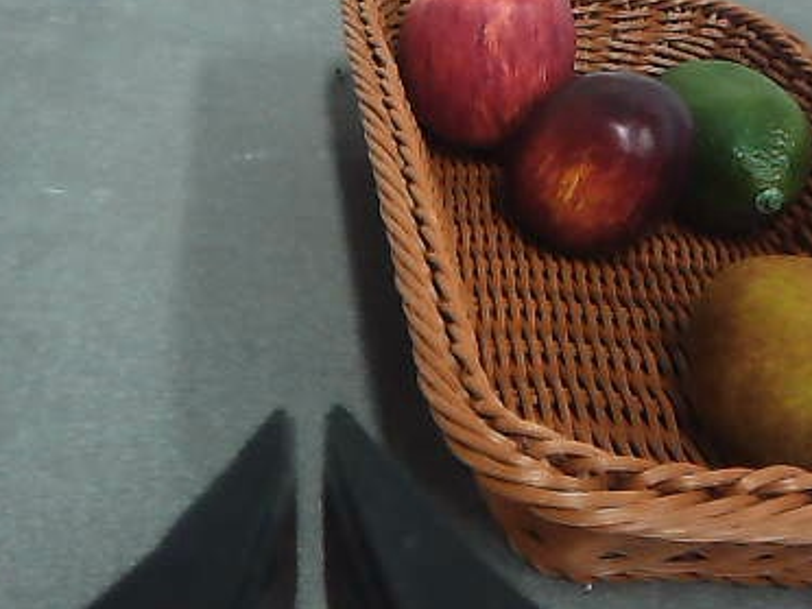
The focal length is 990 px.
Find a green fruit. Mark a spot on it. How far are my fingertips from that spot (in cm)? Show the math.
Where the fingertips would meet: pixel (319, 437), depth ≈ 12.3 cm
Green fruit: pixel (754, 138), depth ≈ 34.8 cm
Ahead = object depth − fingertip depth = 34.8 − 12.3 = 22.5 cm
Right of the fingertips ≈ 15.4 cm
Down from the fingertips ≈ -5.1 cm
Distance = √(ahead² + right² + down²) = √(22.5² + 15.4² + (-5.1)²) = 27.7 cm
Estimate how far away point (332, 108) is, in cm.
44.8
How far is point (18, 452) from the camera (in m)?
0.260
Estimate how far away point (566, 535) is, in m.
0.224
